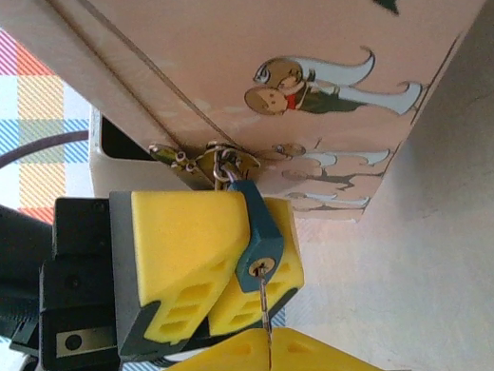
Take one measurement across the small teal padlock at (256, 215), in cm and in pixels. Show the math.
Physical span ≈ 2.6 cm
Edge pixels: (254, 182), (261, 272)
Span in pixels = √((261 − 254)² + (272 − 182)²) = 90 px
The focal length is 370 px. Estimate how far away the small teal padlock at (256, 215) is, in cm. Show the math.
Distance = focal length × physical span ÷ span in pixels = 370 × 2.6 ÷ 90 = 10.7 cm
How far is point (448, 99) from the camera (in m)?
0.178
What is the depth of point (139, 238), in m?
0.105
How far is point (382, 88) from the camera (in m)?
0.081
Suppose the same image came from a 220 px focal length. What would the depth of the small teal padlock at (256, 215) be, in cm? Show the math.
Distance = focal length × physical span ÷ span in pixels = 220 × 2.6 ÷ 90 = 6.4 cm
